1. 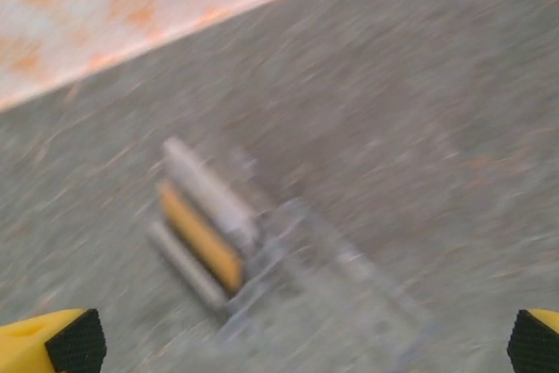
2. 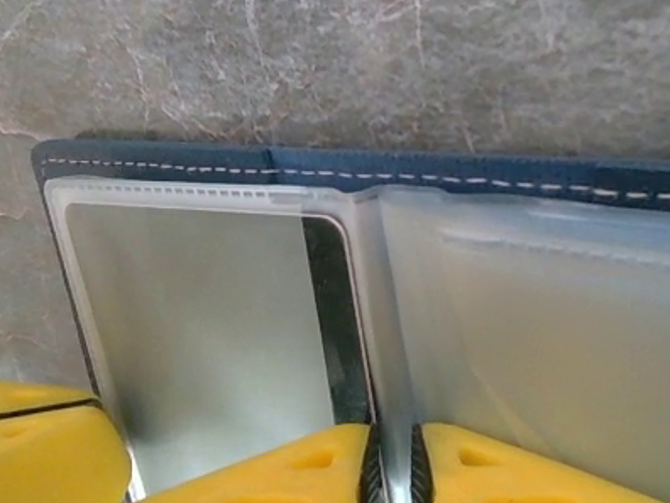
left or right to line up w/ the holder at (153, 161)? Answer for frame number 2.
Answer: left
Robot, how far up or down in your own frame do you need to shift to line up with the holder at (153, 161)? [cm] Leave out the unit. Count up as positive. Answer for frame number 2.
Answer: 3.3
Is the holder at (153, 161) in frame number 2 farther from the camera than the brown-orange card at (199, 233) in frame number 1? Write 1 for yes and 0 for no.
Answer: 0
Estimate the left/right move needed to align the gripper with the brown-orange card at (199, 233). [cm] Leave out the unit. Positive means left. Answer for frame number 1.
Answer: 7.1
